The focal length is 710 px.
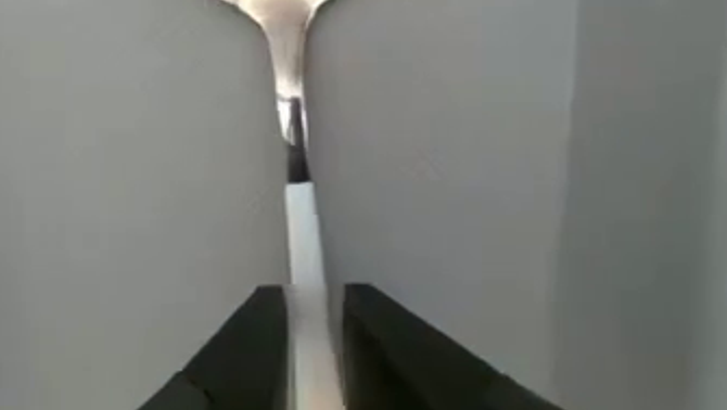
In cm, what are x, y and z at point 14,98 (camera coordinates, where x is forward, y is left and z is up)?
(11.2, 6.0, 1.8)

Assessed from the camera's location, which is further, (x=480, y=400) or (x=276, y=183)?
(x=276, y=183)

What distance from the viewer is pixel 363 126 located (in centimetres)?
11.4

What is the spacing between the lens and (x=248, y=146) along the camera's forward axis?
0.375 ft

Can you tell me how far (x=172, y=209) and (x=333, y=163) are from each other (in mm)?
28

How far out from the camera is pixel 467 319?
120 mm

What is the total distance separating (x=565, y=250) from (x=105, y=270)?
0.08 meters

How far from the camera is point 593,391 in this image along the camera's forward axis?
122 millimetres

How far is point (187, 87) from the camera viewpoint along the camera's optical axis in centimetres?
11.2

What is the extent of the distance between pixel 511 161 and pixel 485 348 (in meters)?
0.03

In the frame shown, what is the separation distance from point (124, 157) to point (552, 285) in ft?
0.24

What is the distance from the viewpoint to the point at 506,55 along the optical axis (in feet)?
0.37

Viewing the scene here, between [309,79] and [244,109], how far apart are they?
1.2 cm

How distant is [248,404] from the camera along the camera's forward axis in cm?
6.7

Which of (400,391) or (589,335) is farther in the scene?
(589,335)

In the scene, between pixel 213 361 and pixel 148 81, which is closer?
pixel 213 361

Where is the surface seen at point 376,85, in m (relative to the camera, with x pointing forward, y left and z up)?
(0.113, -0.002, 0.019)

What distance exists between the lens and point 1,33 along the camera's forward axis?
11.0 cm

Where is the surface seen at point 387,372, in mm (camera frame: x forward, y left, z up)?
(82, -2, -19)

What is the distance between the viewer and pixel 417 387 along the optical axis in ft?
0.24
